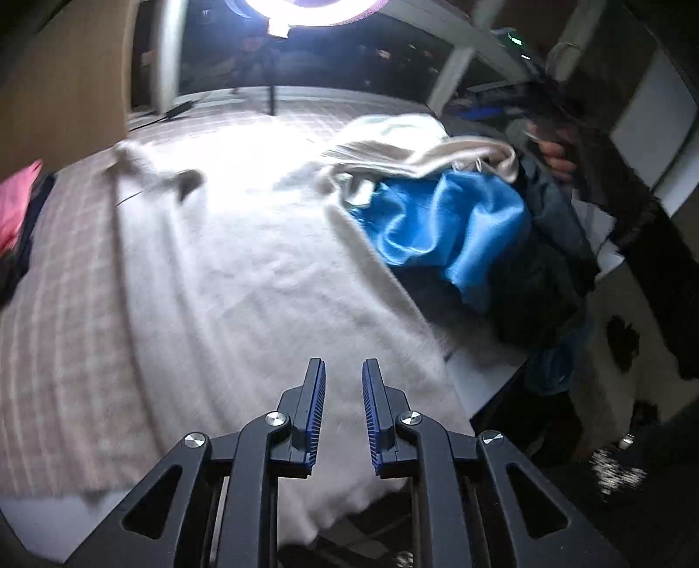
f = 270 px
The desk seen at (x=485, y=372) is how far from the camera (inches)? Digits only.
10.6

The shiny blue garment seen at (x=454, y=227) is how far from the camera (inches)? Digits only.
11.4

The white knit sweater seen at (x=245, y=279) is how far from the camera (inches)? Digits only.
9.8

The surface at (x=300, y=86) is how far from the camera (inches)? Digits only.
20.0

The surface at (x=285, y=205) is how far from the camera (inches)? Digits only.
12.4

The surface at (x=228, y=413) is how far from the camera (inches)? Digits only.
7.2

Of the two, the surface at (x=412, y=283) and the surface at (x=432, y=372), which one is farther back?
surface at (x=412, y=283)

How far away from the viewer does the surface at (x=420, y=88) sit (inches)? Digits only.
24.7

